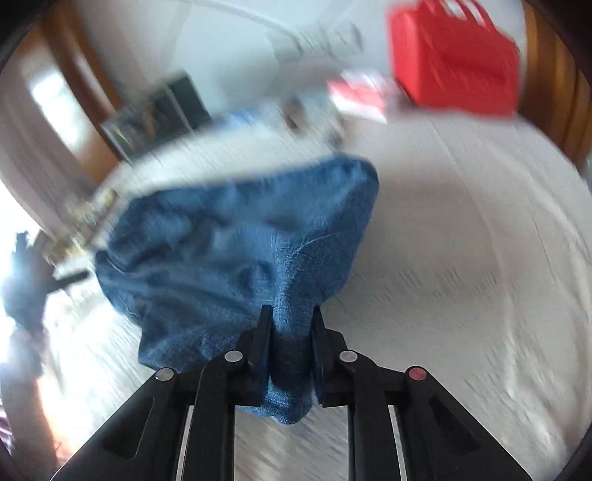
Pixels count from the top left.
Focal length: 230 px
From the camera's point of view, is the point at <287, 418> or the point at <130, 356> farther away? It would be the point at <130, 356>.
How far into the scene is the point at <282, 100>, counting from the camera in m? Roughly 0.484 m from the viewpoint.
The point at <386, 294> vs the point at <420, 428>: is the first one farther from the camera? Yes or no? yes
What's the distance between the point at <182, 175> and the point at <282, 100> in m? Best guess: 0.312 m.
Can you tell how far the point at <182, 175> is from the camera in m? Its depth is about 0.406 m.
